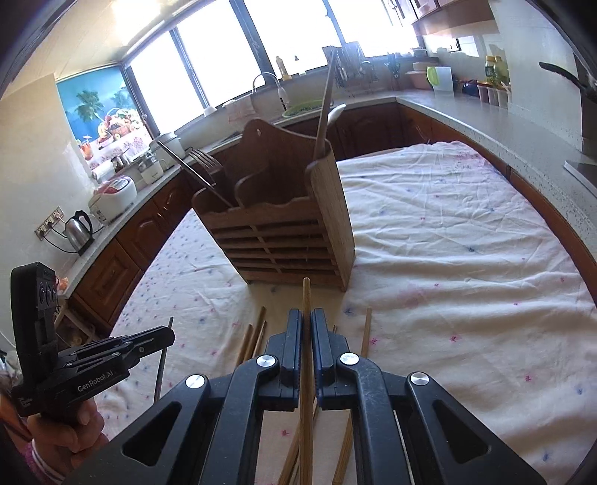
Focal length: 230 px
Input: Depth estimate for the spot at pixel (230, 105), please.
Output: about 1503mm
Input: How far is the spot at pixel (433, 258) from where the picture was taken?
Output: about 232mm
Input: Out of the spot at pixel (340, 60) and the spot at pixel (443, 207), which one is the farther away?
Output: the spot at pixel (340, 60)
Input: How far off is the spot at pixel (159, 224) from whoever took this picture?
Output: about 1167mm
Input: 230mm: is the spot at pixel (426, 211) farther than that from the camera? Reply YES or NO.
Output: YES
